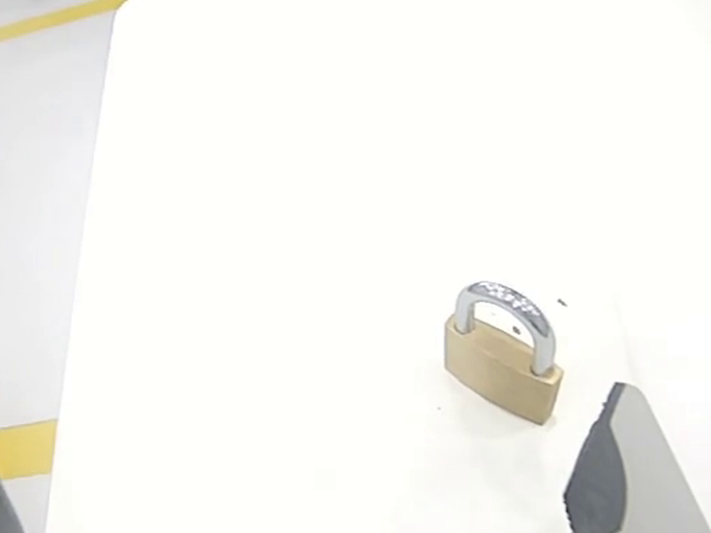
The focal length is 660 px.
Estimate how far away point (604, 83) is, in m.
0.33
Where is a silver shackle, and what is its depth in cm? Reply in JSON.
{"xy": [476, 295], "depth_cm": 21.6}
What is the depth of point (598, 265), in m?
0.28
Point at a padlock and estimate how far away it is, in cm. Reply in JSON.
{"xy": [507, 371], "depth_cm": 23.3}
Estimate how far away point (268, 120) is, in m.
0.37
